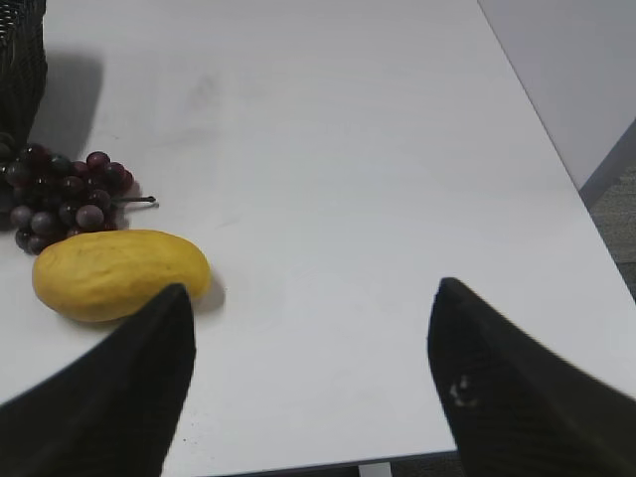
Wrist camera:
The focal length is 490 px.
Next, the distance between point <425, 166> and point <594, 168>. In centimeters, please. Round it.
Roughly 13 centimeters
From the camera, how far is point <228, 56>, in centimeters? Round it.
Roughly 55 centimeters
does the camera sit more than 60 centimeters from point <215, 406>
No
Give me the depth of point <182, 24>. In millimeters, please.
Roughly 589 millimeters
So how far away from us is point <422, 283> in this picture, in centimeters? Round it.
Roughly 37 centimeters
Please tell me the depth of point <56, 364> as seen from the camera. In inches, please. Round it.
Roughly 13 inches
